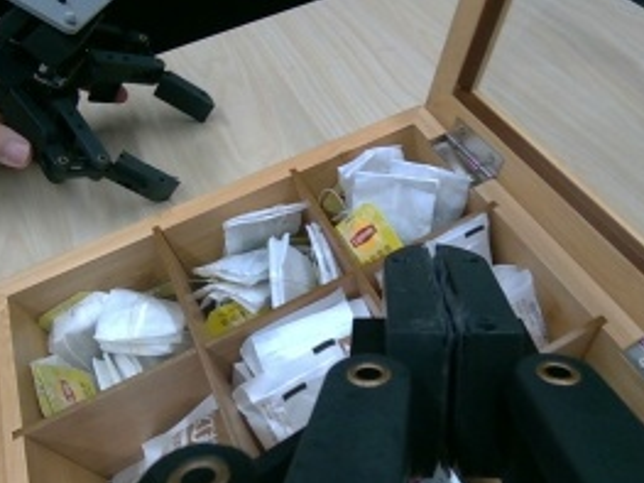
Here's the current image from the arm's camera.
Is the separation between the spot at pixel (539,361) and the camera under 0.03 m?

No.

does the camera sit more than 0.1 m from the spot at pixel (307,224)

Yes.

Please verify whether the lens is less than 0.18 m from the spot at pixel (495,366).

Yes.

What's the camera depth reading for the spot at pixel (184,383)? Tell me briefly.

0.225 m from the camera.

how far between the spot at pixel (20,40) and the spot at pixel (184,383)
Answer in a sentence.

My estimate is 0.231 m.

